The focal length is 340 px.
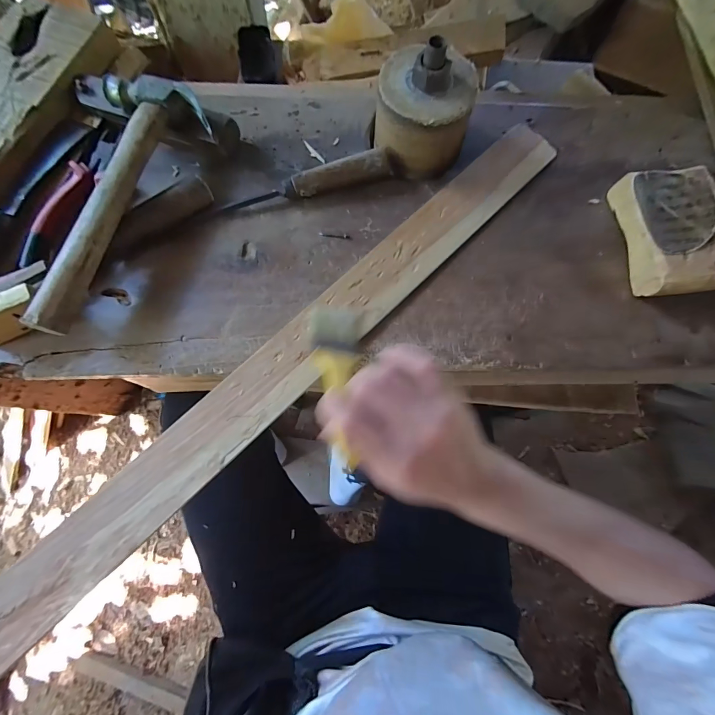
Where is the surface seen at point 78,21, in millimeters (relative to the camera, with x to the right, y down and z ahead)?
(-331, -398, 404)

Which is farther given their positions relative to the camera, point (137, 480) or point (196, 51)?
point (196, 51)

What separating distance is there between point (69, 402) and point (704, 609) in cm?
118.0

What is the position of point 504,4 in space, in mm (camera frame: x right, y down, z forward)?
(505, -1211, 1172)

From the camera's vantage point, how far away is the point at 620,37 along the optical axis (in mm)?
1222

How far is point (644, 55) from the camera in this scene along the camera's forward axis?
1.152 m

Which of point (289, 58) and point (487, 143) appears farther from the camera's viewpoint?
point (289, 58)

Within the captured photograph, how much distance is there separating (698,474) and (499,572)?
35.96 inches

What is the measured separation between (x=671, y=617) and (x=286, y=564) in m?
0.438

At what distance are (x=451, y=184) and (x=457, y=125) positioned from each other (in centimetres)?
6.3

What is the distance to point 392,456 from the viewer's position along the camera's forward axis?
22.8 cm

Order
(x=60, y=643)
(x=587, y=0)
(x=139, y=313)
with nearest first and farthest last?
(x=139, y=313), (x=60, y=643), (x=587, y=0)

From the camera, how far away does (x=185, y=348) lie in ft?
1.157

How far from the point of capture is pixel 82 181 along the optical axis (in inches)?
14.78

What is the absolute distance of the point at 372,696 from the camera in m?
0.306

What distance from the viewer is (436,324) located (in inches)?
14.07

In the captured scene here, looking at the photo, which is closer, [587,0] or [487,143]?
[487,143]

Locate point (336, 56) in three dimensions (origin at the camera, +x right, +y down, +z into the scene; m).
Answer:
(-0.032, -0.463, 0.526)

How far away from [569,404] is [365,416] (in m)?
0.334

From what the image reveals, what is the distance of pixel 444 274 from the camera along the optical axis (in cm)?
37.0

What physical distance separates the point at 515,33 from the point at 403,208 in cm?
143.2

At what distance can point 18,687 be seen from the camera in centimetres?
99.4

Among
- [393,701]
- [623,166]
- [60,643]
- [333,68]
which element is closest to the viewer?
[393,701]
